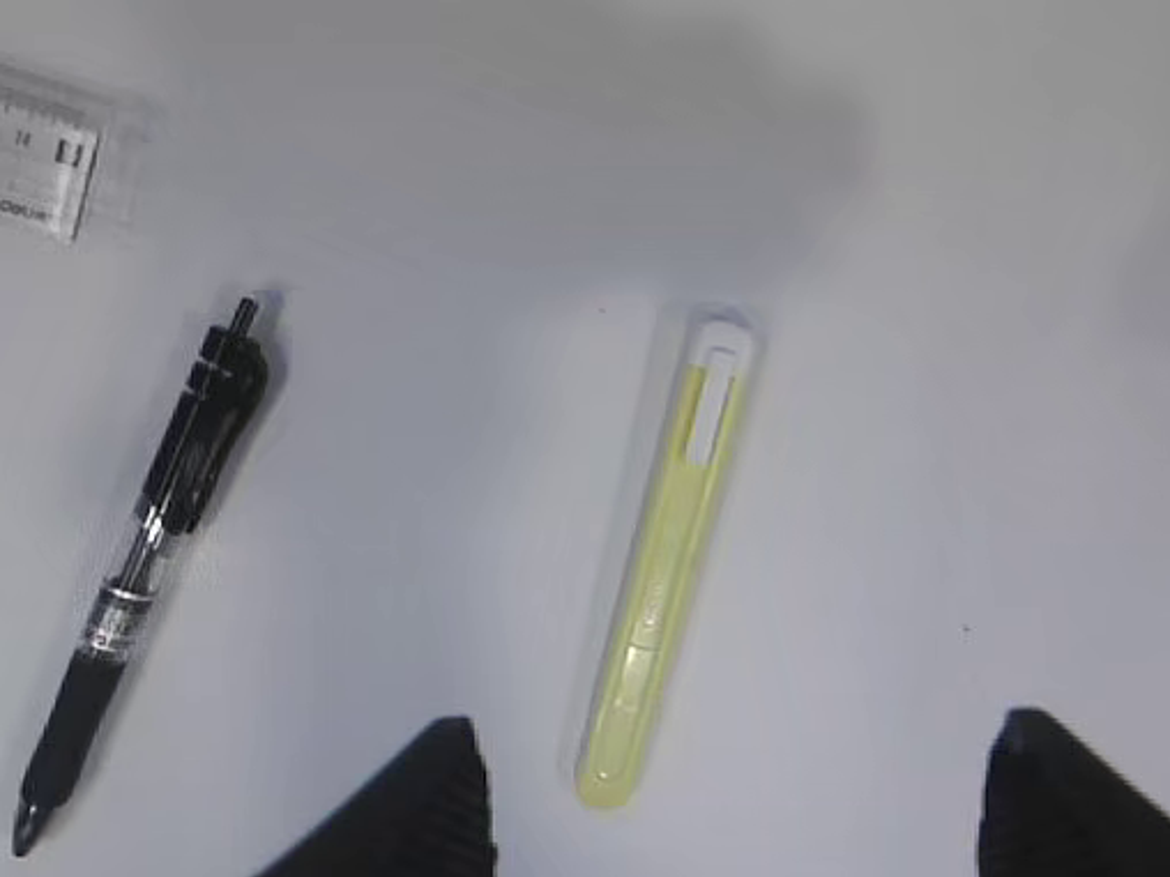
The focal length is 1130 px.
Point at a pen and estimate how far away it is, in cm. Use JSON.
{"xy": [150, 565], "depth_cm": 26.9}
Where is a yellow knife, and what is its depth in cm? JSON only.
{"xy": [664, 588], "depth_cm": 28.3}
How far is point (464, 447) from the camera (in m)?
0.280
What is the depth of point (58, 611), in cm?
27.6
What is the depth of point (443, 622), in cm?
28.6
